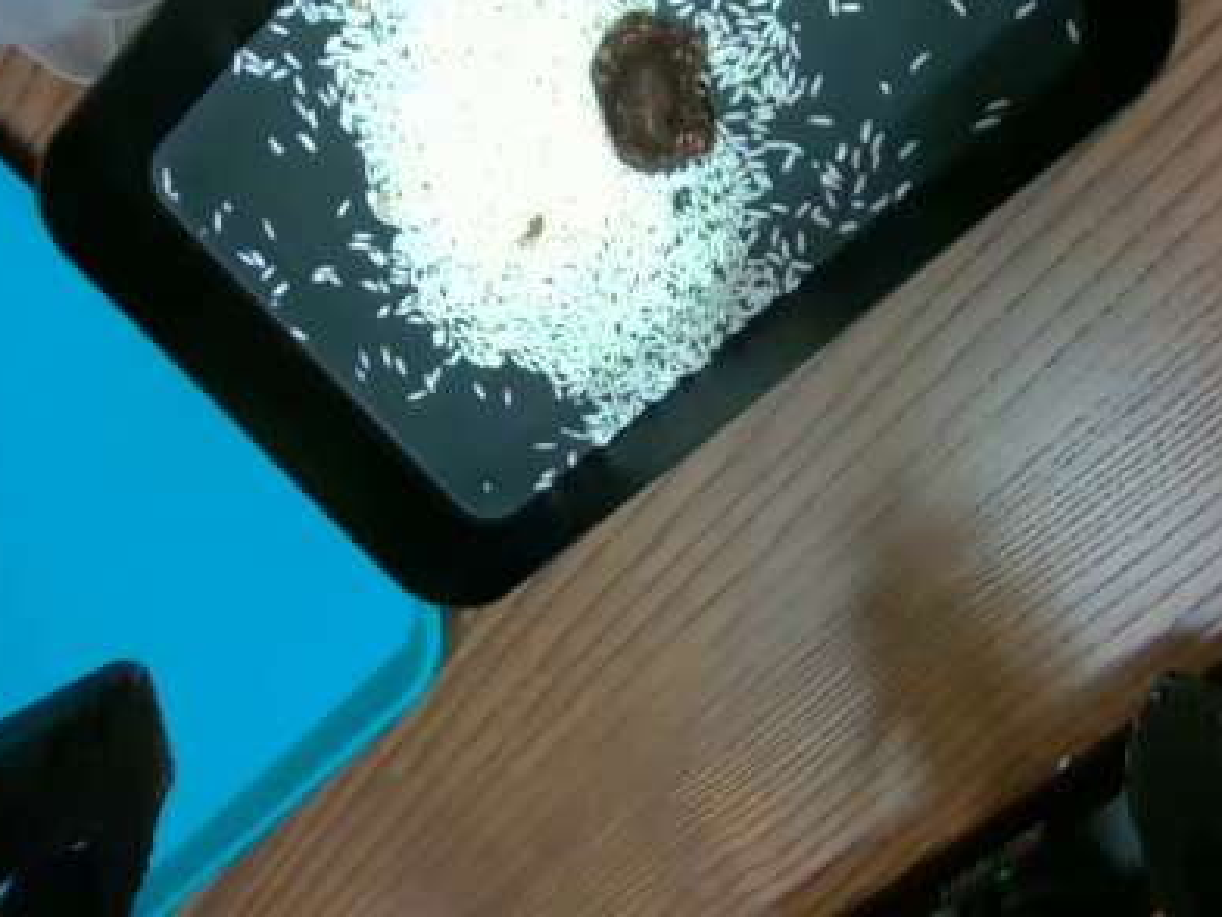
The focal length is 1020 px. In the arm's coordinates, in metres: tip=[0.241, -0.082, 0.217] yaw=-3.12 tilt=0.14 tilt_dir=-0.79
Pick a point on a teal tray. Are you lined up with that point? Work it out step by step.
Teal tray: at (23, 525)
Where the gripper would land: (721, 231)
Error right in the picture ≈ -0.257 m
Error up in the picture ≈ -0.118 m
Picture right, in the arm's axes = (cos(yaw), sin(yaw)) = (cos(-3.12), sin(-3.12)) = (-1.000, -0.022)
Picture up, in the arm's axes = (-sin(yaw), cos(yaw)) = (0.022, -1.000)
Move = error right × picture right + error up × picture up = -0.257 × (-1.000, -0.022) + (-0.118) × (0.022, -1.000) = (0.254, 0.124) m
Goal = tip + move = (0.241, -0.082) + (0.254, 0.124) = (0.495, 0.042) m
Length of the move = √(0.254² + 0.124²) = 0.283 m
Lined up (within 0.02 m)? 0.283 ≥ 0.02, so no
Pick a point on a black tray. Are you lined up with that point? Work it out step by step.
Black tray: at (384, 453)
Where the gripper would land: (721, 231)
Error right in the picture ≈ -0.111 m
Error up in the picture ≈ -0.079 m
Picture right, in the arm's axes = (cos(yaw), sin(yaw)) = (cos(-3.12), sin(-3.12)) = (-1.000, -0.022)
Picture up, in the arm's axes = (-sin(yaw), cos(yaw)) = (0.022, -1.000)
Move = error right × picture right + error up × picture up = -0.111 × (-1.000, -0.022) + (-0.079) × (0.022, -1.000) = (0.109, 0.081) m
Goal = tip + move = (0.241, -0.082) + (0.109, 0.081) = (0.350, -0.001) m
Length of the move = √(0.109² + 0.081²) = 0.136 m
Lined up (within 0.02 m)? 0.136 ≥ 0.02, so no
